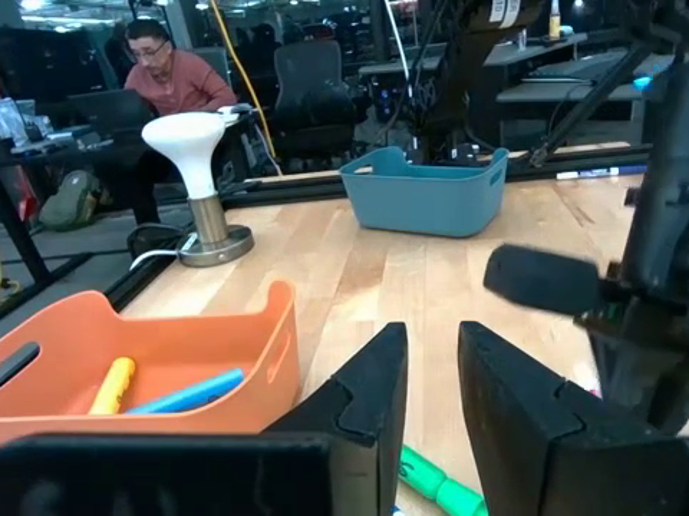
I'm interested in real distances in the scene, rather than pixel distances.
distance point column 422, row 148 and point column 40, row 288
Answer: About 312.1 centimeters.
What's the spatial distance between point column 266, row 75 and point column 158, row 69?
Answer: 89.8 centimeters
Point column 422, row 148 further away than point column 330, row 420? Write 1 for yes and 0 for no.
Answer: 1
For the log: distance between point column 411, row 248 and point column 383, row 178?
Answer: Somewhere around 9.4 centimeters.
